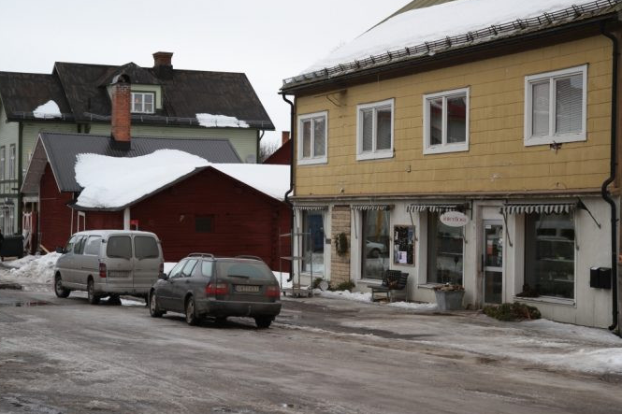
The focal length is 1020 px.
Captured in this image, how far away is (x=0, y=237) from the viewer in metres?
45.3

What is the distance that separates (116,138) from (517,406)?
41381 mm

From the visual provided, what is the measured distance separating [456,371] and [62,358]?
5.64 metres

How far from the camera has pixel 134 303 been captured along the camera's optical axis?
90.7ft

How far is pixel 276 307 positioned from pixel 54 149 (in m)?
29.7

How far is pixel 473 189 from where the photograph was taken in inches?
946

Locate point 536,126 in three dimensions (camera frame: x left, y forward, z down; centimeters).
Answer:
(-489, 2213, -175)

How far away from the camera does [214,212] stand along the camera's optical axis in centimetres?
4196

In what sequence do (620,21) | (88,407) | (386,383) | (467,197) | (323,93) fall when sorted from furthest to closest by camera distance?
(323,93) → (467,197) → (620,21) → (386,383) → (88,407)

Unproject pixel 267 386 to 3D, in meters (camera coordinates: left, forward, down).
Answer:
(0.52, 12.21, 2.15)

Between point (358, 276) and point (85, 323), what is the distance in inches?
415

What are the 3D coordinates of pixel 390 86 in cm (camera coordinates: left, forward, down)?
(-212, 2718, -323)

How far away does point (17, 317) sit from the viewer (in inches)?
838

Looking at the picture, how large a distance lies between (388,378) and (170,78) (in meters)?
57.5

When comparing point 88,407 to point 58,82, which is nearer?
point 88,407

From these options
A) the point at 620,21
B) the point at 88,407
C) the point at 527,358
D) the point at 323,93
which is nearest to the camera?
the point at 88,407

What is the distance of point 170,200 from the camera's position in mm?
40897

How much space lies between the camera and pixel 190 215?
4144cm

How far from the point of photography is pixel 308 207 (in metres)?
31.5

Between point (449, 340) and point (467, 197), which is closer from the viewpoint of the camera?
point (449, 340)

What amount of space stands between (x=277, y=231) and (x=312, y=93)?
13.2 metres

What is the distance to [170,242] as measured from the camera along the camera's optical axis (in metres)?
41.0

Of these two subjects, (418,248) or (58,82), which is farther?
(58,82)
